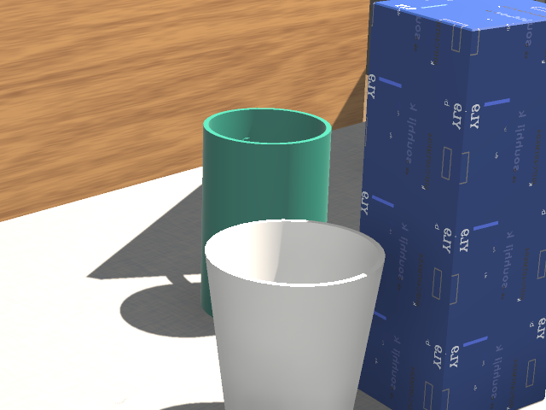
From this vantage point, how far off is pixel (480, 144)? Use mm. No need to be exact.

637

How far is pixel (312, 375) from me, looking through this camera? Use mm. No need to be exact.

637

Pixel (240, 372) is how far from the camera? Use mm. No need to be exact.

646

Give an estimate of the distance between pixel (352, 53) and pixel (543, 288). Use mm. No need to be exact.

825

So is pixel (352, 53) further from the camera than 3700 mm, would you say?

No.

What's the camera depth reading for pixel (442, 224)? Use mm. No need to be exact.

650

